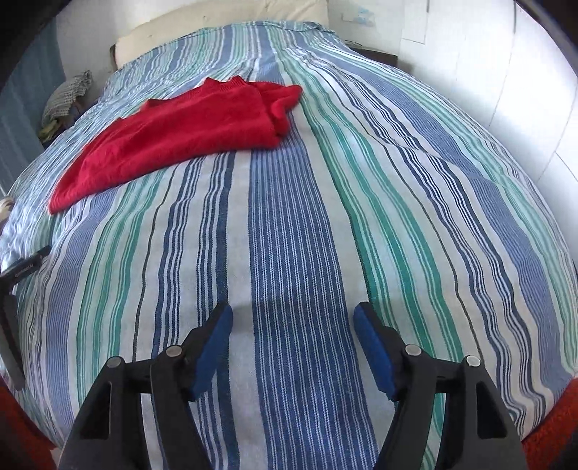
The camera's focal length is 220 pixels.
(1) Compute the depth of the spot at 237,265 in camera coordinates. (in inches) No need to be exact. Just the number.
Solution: 5
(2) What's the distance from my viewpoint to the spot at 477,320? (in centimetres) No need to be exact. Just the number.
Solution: 9
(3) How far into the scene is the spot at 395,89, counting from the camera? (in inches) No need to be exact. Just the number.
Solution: 11
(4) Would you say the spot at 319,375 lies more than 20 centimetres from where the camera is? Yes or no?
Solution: no
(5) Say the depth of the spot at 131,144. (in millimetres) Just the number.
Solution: 198
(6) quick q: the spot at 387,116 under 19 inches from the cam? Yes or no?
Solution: yes
